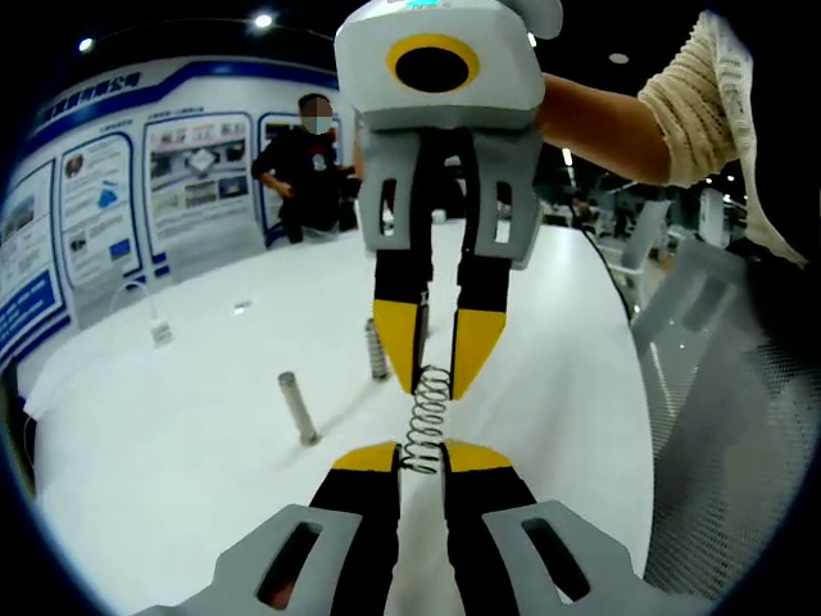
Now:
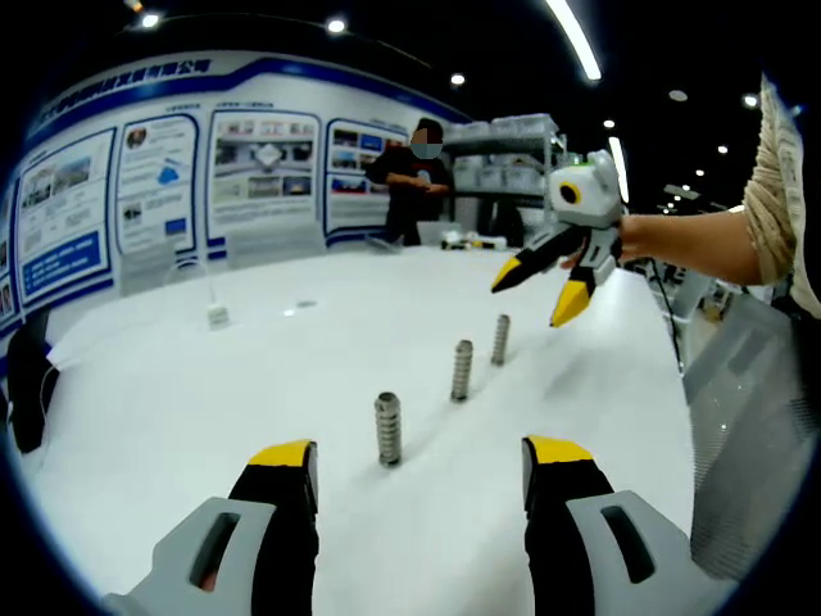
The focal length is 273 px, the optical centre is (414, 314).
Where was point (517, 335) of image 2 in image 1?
[442, 306]
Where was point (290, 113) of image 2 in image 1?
[221, 114]
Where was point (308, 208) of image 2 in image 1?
[246, 208]
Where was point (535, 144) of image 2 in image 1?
hidden
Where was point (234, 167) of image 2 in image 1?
[169, 178]
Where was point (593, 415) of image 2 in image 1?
[524, 377]
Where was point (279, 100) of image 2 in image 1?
[209, 103]
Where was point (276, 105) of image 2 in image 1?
[206, 109]
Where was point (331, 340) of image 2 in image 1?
[264, 337]
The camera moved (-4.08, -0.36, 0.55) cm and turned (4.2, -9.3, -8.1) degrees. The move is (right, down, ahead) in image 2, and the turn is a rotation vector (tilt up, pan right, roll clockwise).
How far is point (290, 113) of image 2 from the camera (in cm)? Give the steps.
In image 1: (221, 114)
Lens distortion: too large to triangulate
Depth ≈ 154.2 cm
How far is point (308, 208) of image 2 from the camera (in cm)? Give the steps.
In image 1: (246, 208)
Lens distortion: too large to triangulate
Depth ≈ 196.2 cm
